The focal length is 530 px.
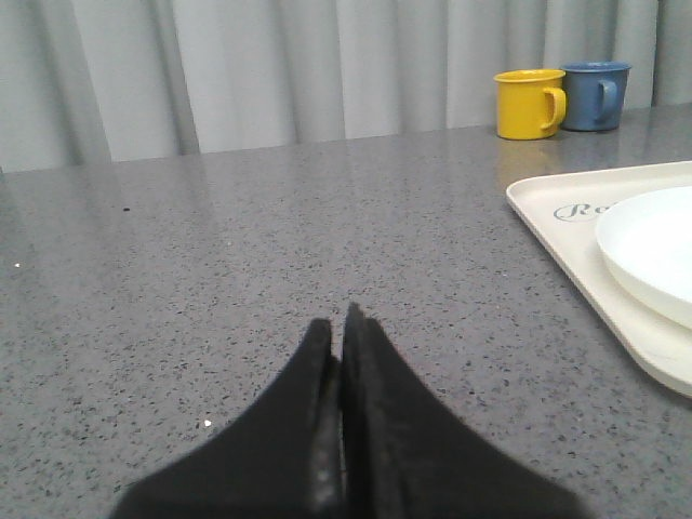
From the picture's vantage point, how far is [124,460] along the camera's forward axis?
8.52 inches

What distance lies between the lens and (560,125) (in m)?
0.634

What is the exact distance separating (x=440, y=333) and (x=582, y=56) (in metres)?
0.550

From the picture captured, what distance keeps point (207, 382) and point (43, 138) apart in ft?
1.929

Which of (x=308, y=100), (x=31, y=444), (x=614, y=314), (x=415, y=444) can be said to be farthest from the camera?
(x=308, y=100)

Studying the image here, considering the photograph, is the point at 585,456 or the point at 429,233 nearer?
the point at 585,456

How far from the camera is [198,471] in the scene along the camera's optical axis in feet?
0.202

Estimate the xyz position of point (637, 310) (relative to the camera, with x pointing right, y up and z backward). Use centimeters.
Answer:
(14.6, -3.8, -26.9)

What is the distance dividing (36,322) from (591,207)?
1.284 feet

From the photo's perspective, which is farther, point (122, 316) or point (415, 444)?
point (122, 316)

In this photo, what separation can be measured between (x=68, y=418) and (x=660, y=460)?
244mm

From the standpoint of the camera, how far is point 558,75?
59.1 centimetres

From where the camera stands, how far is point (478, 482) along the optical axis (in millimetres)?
61

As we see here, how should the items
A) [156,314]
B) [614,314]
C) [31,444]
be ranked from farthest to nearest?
[156,314] → [614,314] → [31,444]

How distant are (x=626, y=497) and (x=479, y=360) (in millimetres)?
84

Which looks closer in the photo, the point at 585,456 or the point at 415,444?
the point at 415,444

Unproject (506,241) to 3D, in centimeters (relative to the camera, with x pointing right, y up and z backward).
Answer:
(11.0, -0.4, -36.6)

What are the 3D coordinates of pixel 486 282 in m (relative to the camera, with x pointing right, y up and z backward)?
(0.083, -0.028, -0.316)

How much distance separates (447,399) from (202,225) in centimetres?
30.3

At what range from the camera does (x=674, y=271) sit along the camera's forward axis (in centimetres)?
29.4

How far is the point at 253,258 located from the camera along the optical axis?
0.385 m

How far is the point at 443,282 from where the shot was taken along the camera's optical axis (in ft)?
1.055

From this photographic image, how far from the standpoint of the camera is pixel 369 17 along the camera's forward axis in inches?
25.78
